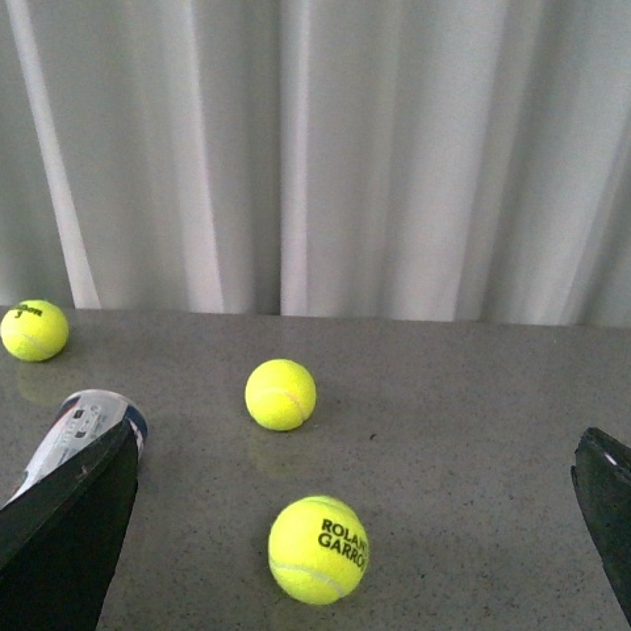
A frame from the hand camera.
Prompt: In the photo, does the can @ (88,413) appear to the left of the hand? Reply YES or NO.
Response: YES

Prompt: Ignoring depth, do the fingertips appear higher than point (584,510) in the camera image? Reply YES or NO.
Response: YES.

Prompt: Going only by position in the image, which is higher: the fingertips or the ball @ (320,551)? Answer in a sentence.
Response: In the image, the fingertips appear higher than the ball @ (320,551).

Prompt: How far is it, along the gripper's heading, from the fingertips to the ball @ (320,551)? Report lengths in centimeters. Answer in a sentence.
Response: In the pointing direction, the distance still to close between the jaws and the ball @ (320,551) is 13.7 cm.

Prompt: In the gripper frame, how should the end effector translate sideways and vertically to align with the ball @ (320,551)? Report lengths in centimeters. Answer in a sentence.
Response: The alignment correction needed for the ball @ (320,551) in the gripper's frame is 0.2 cm right and 22.1 cm down.

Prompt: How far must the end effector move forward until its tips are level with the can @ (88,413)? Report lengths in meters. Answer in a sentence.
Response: To be level with the can @ (88,413), the gripper must still advance 0.247 m.

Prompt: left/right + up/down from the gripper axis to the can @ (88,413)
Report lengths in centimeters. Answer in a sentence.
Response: The in-plane displacement from the gripper axis to the can @ (88,413) amounts to 18.0 cm left and 20.2 cm down.

